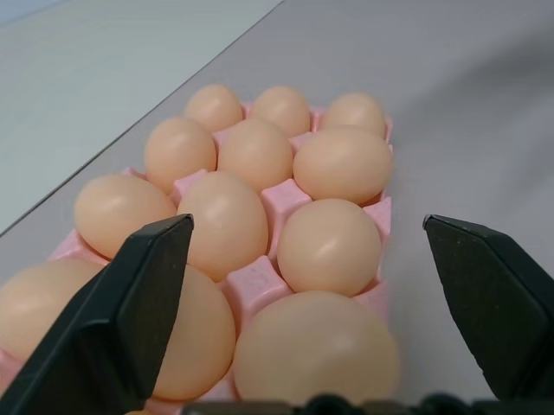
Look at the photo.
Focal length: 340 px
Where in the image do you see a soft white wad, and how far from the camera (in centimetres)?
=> not in the image
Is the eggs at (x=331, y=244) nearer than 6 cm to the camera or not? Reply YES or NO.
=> NO
